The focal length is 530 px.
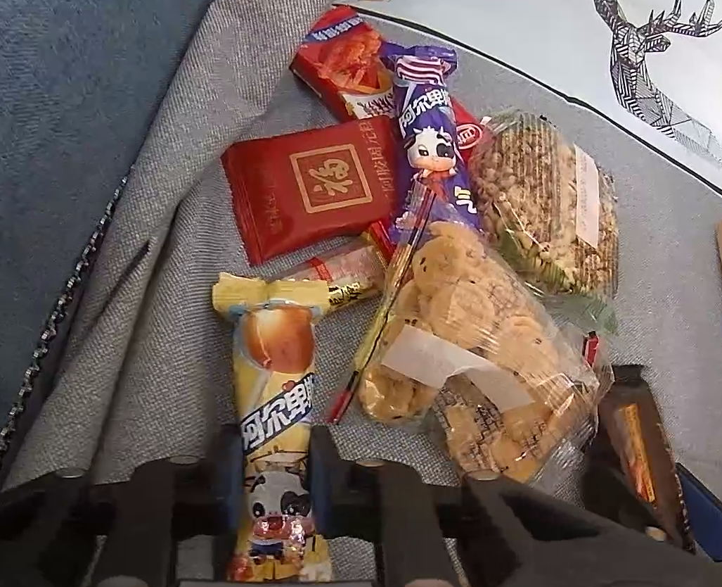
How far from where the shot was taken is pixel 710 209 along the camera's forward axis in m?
0.308

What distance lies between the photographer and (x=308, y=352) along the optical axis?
155 millimetres

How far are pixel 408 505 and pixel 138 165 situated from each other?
13.6cm

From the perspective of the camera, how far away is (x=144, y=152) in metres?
0.160

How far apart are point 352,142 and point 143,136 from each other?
9.1 cm

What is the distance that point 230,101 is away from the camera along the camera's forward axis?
0.174m

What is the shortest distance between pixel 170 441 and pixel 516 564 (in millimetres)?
109

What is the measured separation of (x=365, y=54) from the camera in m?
0.261

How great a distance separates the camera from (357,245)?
0.669 feet

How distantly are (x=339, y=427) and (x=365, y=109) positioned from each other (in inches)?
5.83

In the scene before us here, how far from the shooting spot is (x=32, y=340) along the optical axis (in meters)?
0.124

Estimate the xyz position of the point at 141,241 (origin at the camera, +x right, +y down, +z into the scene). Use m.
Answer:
(-0.070, -0.017, 0.157)

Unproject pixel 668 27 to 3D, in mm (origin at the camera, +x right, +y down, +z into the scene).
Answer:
(278, -229, 354)

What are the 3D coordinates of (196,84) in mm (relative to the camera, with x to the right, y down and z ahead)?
(-55, -73, 165)

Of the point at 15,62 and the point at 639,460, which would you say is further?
the point at 639,460

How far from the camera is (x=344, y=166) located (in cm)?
21.3

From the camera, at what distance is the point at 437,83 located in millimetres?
227

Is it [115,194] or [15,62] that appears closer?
[15,62]

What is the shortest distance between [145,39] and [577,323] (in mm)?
209

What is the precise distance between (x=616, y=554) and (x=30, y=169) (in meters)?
0.135

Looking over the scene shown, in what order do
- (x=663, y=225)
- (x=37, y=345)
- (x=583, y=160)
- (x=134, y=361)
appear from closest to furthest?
(x=37, y=345)
(x=134, y=361)
(x=583, y=160)
(x=663, y=225)

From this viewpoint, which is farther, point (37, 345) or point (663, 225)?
point (663, 225)

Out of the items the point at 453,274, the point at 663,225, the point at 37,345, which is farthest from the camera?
the point at 663,225
